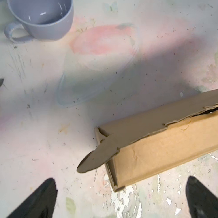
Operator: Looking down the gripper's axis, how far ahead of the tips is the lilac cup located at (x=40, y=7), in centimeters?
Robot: About 32.1 cm along the axis.
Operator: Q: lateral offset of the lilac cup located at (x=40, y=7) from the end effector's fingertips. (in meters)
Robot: 0.172 m to the left, approximately.
